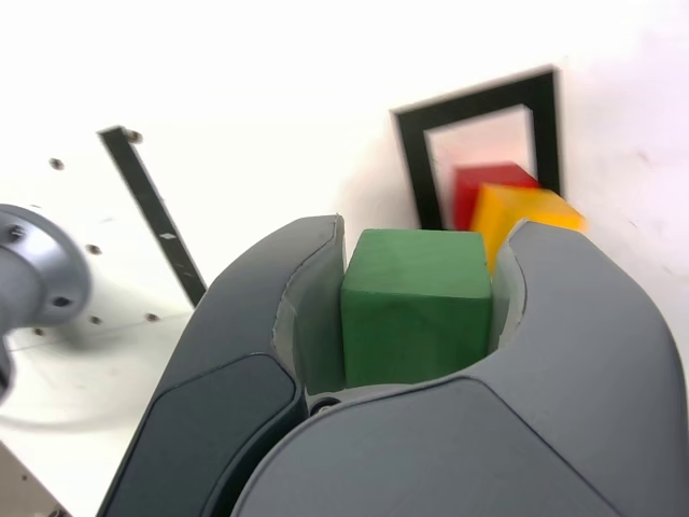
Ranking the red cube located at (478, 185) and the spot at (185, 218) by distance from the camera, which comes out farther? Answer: The spot at (185, 218) is deeper.
